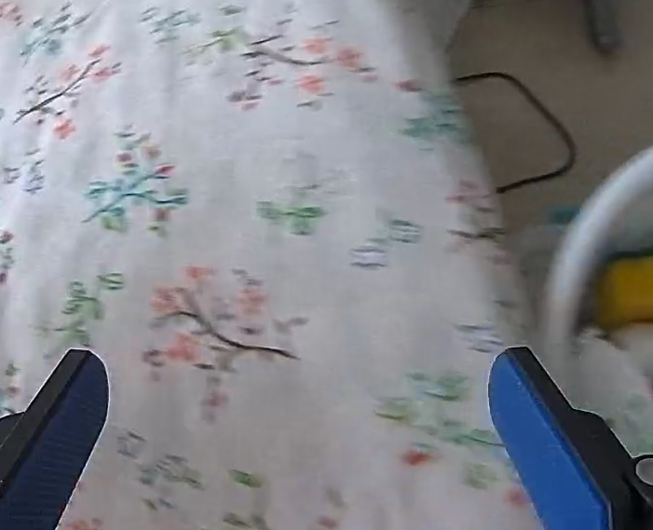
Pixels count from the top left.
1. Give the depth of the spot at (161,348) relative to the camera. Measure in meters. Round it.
The spot at (161,348) sits about 0.20 meters away.
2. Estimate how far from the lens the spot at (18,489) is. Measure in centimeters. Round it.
Around 7 centimeters.
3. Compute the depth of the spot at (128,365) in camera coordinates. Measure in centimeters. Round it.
Roughly 20 centimeters from the viewpoint.
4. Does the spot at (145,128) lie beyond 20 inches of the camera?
no
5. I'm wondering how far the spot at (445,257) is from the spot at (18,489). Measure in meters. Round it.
roughly 0.15 meters
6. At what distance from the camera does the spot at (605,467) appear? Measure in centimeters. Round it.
8 centimeters, roughly.
